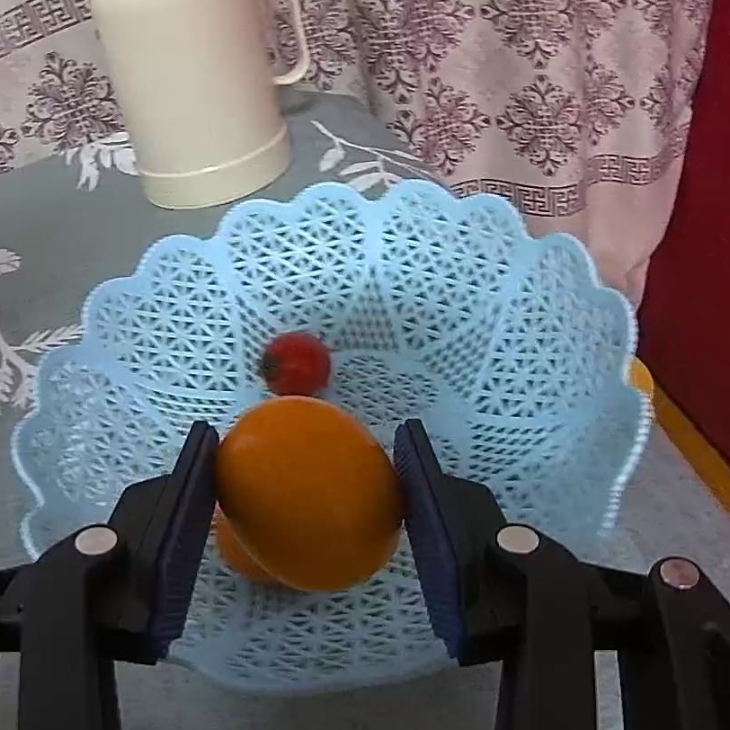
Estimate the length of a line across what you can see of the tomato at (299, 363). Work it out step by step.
Physical size ≈ 2.9 cm
Edges: (260, 363), (331, 363)
Size in the image = 331 - 260 = 71 px
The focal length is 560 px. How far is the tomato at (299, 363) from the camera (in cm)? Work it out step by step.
Distance from the camera = focal length × physical size / size in the image = 560 × 2.9 / 71 = 22.9 cm
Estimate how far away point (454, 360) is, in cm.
22.8
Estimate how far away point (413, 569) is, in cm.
15.9
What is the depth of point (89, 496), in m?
0.175
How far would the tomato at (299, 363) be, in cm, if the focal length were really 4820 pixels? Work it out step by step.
Distance from the camera = focal length × physical size / size in the image = 4820 × 2.9 / 71 = 196.9 cm
